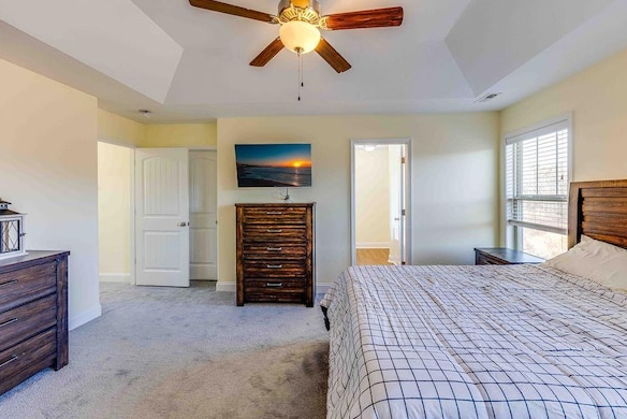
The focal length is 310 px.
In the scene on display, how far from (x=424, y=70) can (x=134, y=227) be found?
445 centimetres

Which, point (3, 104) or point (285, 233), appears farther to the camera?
point (285, 233)

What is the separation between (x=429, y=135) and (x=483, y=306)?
295 centimetres

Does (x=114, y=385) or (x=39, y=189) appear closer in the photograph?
(x=114, y=385)

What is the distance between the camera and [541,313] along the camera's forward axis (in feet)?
5.31

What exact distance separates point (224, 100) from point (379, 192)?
508cm

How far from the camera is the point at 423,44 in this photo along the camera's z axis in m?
2.91

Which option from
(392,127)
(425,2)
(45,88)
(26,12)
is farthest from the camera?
(392,127)

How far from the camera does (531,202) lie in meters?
3.54

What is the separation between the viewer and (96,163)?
3461 mm

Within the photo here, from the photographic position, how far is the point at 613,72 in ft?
7.78

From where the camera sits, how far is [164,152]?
14.9 feet

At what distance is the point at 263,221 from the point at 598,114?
340 centimetres

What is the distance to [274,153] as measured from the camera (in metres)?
4.07

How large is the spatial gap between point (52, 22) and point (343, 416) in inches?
116

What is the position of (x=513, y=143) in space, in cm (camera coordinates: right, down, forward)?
(251, -83, 378)

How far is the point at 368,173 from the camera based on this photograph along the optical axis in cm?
778

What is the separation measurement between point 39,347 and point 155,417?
44.2 inches

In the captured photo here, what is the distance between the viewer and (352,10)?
2.40m

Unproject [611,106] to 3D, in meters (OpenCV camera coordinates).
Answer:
(2.41, -0.83, 2.41)

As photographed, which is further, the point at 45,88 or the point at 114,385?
the point at 45,88

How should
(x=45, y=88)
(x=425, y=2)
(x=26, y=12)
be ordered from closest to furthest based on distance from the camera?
1. (x=26, y=12)
2. (x=425, y=2)
3. (x=45, y=88)

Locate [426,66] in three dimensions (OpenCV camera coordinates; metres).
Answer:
(1.18, -1.49, 3.12)
